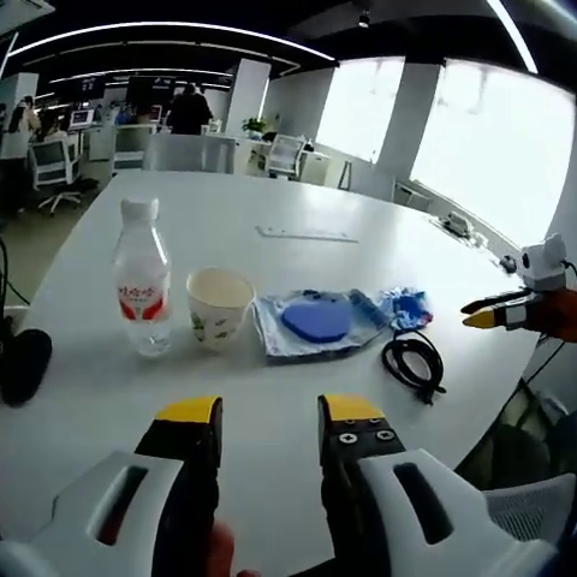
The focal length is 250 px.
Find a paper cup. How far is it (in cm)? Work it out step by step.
Position in the image: (221, 295)
Edges: (196, 337), (230, 270)
Size in pixels = sqrt((230 - 196)^2 + (337 - 270)^2) = 75 px
True size: about 8.4 cm
Depth = focal length * true size / size in pixels = 250 * 8.4 / 75 = 28.0 cm
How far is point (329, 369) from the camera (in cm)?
30.3
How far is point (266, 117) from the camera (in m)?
5.618
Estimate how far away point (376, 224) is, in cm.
89.4
